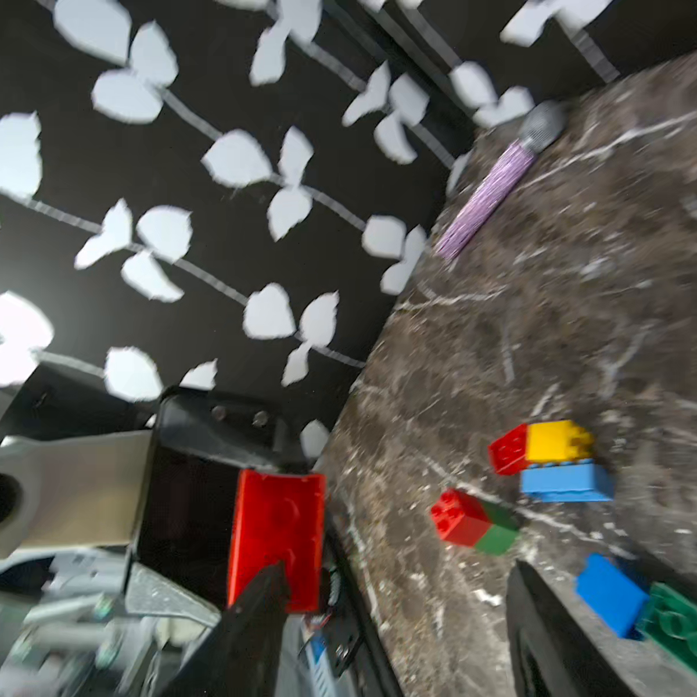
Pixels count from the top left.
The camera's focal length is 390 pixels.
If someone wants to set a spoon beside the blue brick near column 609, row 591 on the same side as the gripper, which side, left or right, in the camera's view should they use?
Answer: Left.
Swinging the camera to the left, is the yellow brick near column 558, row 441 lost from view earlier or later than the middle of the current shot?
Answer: Earlier.
